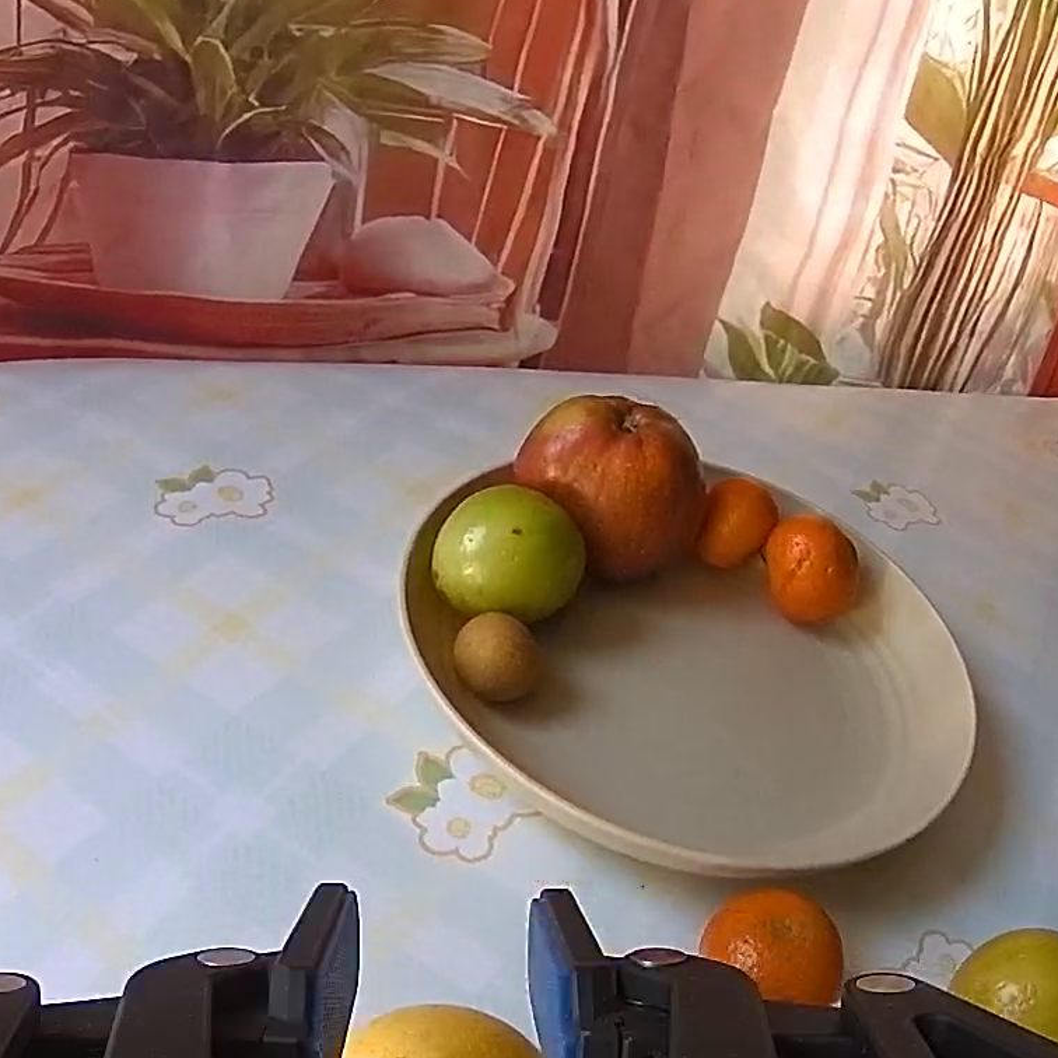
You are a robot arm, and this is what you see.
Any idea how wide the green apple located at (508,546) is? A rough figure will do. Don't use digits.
five centimetres
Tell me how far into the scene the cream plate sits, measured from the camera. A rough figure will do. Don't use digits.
thirty-three centimetres
